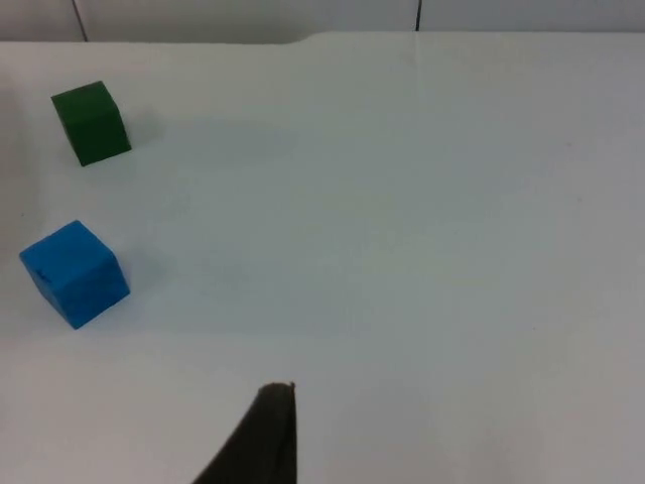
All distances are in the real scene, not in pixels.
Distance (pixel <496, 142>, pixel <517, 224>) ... 10.8 centimetres.
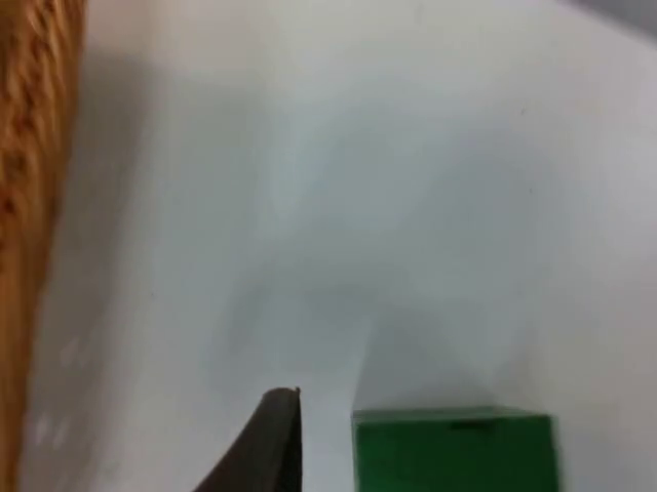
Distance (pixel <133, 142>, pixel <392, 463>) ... 14.4 centimetres.
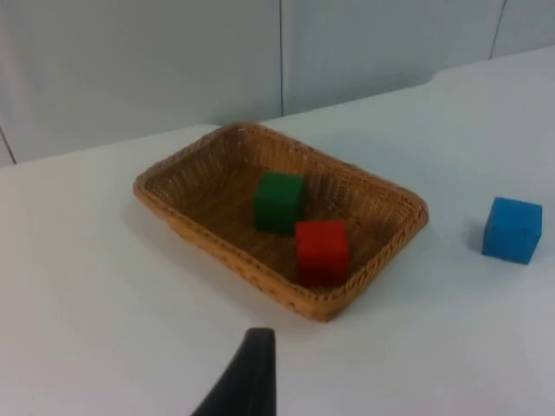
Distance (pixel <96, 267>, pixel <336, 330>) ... 27.1 centimetres.
